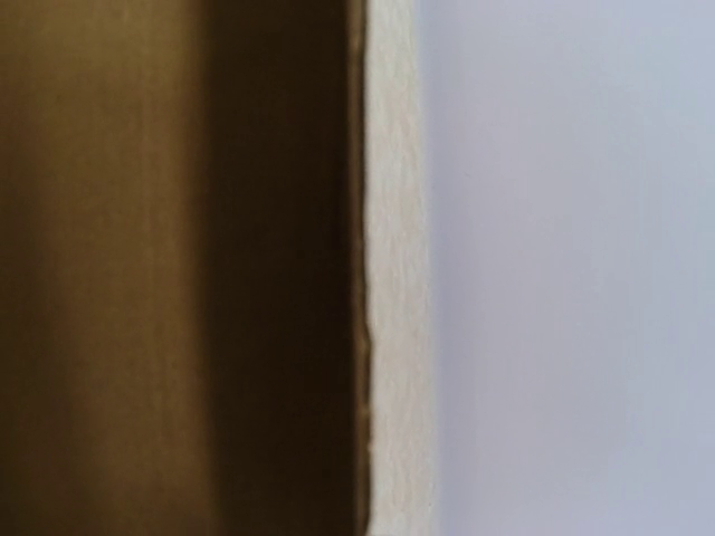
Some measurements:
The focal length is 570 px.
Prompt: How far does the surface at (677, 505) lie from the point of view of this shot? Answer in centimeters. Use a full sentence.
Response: Along the camera's viewing axis, the surface at (677, 505) is 52 centimeters out.

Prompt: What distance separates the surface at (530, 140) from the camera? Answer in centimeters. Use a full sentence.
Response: In camera coordinates, the surface at (530, 140) has a depth of 51 centimeters.

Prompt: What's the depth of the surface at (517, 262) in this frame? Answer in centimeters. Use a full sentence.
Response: The surface at (517, 262) sits 54 centimeters from the camera.

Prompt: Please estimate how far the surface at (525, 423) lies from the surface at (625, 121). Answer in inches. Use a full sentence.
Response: The surface at (625, 121) lies at a distance from the surface at (525, 423) of about 12 inches.

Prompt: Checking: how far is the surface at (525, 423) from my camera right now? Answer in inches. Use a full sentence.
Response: In this image, the depth of the surface at (525, 423) is roughly 22 inches.

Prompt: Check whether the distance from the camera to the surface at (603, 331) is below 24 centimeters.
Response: No.

